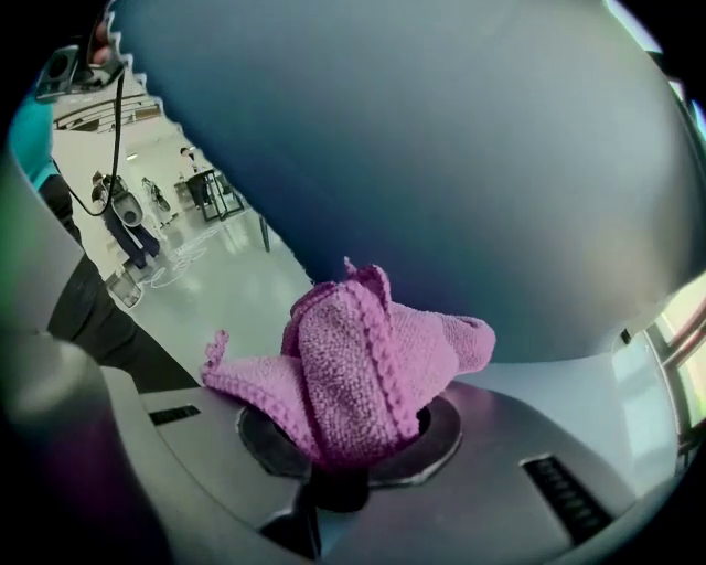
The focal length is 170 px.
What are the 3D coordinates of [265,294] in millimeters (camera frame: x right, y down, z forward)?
(-468, 74, 791)

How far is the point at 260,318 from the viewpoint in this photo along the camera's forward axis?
675 mm

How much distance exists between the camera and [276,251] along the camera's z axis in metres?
1.12

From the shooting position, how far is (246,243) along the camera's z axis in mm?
1270

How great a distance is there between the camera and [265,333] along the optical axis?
615mm

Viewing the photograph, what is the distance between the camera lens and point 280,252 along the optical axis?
110.0 cm

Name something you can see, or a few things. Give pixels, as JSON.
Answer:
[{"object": "cloth", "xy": [364, 364]}]

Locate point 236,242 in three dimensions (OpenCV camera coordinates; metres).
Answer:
(-1.099, -0.345, 1.315)

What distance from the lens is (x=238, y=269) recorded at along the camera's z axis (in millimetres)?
976

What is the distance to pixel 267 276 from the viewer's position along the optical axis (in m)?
0.91

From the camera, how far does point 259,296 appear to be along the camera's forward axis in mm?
782
